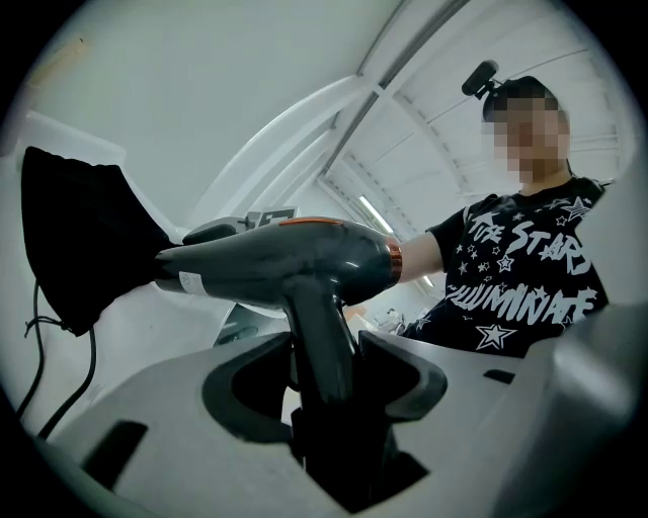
Question: Report the depth value at the spot at column 209, row 316. (Unit: m) Number only.
Answer: 0.17

Question: Is the spot at column 429, row 181 nearer the camera than the spot at column 401, row 218 is? (yes/no)
Answer: yes

Question: How far is the spot at column 306, row 285 from me, looking through this camera, in m? Number only.
Answer: 0.10

Question: How far off is the spot at column 342, row 198 from whoever took this picture, in m? Number only.
Answer: 3.63

